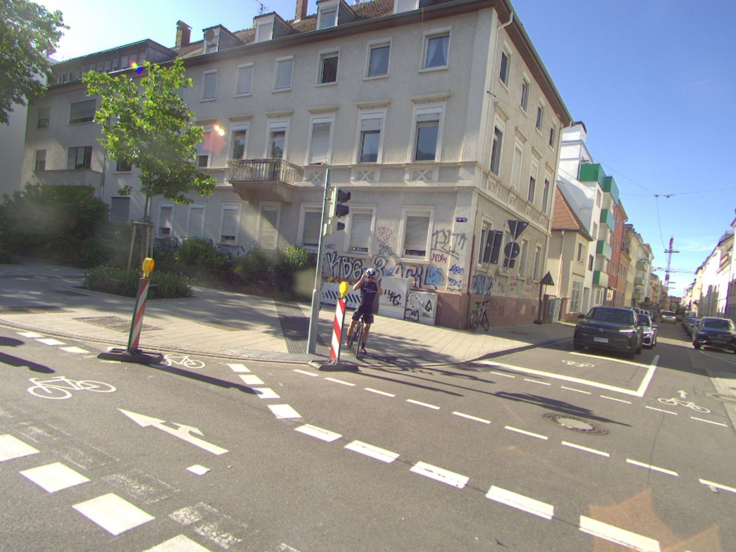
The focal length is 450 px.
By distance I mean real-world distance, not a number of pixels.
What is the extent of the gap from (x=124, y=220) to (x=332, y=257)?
15668mm

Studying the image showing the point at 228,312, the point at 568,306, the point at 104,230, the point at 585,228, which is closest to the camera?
the point at 228,312

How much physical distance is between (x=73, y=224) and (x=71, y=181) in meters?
8.13

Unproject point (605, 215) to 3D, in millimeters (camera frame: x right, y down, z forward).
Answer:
(21758, -5336, 42148)

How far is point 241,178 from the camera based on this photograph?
22626mm

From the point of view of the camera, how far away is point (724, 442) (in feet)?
21.1

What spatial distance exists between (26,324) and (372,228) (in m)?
12.8

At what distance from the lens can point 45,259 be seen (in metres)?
24.1

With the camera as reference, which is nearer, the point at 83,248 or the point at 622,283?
the point at 83,248

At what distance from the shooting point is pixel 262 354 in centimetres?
820

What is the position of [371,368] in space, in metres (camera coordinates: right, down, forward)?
(0.06, 1.65, 8.35)

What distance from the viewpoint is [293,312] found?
1530 cm

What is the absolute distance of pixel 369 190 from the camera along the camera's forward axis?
749 inches

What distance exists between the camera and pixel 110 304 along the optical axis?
11776 millimetres

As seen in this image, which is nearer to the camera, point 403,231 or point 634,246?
point 403,231

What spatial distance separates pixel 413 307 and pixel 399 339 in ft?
16.5

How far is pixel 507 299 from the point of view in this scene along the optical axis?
21.4m

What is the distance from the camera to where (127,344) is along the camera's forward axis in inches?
300

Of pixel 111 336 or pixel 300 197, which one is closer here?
pixel 111 336

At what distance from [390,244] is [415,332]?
5080mm

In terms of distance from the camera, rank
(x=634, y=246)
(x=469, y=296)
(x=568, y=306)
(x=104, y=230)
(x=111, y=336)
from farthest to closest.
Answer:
(x=634, y=246) > (x=568, y=306) > (x=104, y=230) > (x=469, y=296) > (x=111, y=336)

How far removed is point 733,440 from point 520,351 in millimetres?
7543

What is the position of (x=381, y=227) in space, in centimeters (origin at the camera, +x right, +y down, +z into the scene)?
(54, -193, 1869)
